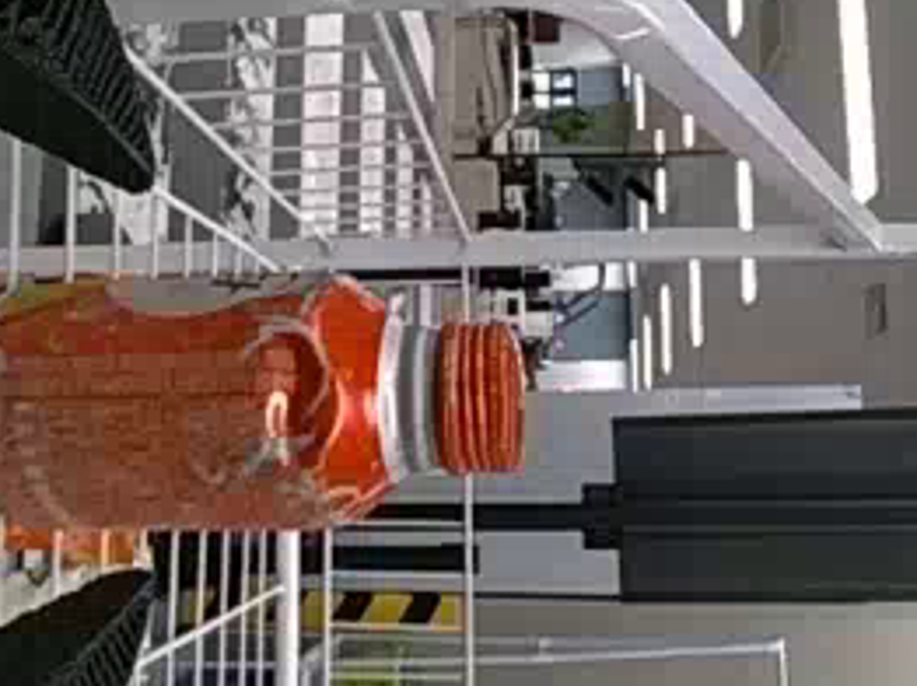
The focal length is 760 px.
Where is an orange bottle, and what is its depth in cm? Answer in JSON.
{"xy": [183, 404], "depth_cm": 16.5}
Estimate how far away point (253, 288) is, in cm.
17.7
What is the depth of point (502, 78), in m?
8.30
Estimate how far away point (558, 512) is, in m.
1.26
